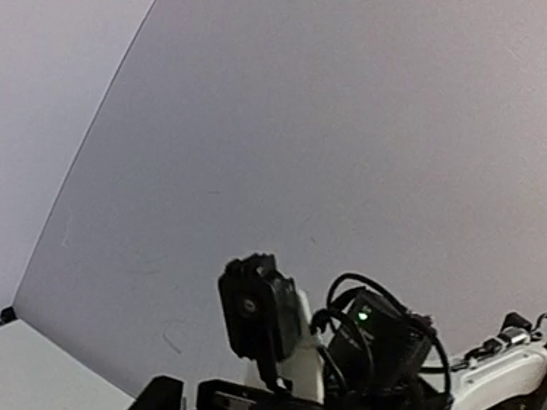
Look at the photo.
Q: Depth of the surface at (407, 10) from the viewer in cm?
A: About 75.3cm
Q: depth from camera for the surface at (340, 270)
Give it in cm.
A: About 78.1cm
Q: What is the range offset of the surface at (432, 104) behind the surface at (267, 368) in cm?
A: About 48.1cm
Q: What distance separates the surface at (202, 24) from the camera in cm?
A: About 78.9cm
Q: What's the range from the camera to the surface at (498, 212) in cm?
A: About 75.0cm
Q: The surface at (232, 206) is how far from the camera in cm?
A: About 79.6cm
